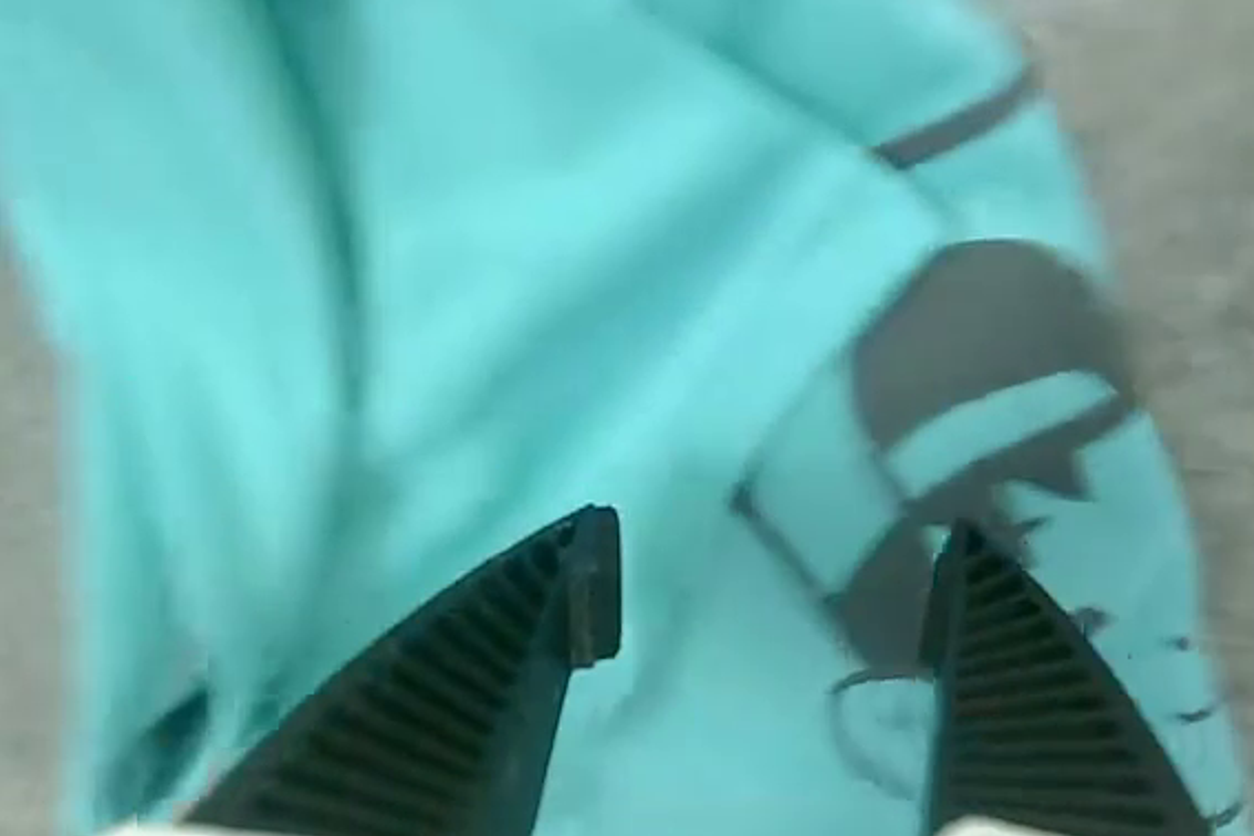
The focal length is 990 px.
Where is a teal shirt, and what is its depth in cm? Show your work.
Position in the image: (516, 178)
Edge pixels: (67, 375), (1124, 375)
Size in the image = 1124 - 67 = 1057 px
Actual size ≈ 14.6 cm
Depth = focal length * actual size / size in the image = 990 * 14.6 / 1057 = 13.7 cm
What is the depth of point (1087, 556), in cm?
14.3
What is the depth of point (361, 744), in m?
0.09
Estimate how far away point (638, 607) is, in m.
0.15
